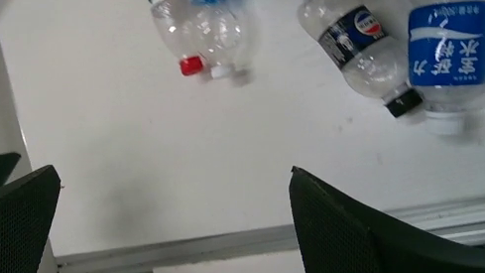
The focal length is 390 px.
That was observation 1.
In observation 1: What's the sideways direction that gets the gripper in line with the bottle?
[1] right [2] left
[1]
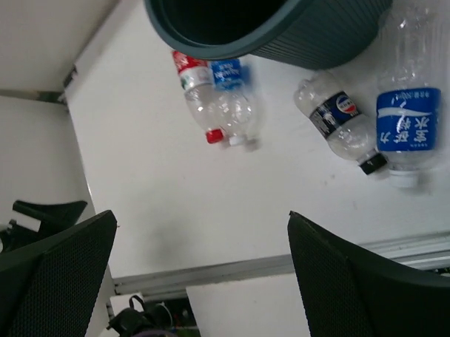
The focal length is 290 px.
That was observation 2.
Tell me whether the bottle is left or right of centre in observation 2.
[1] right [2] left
[1]
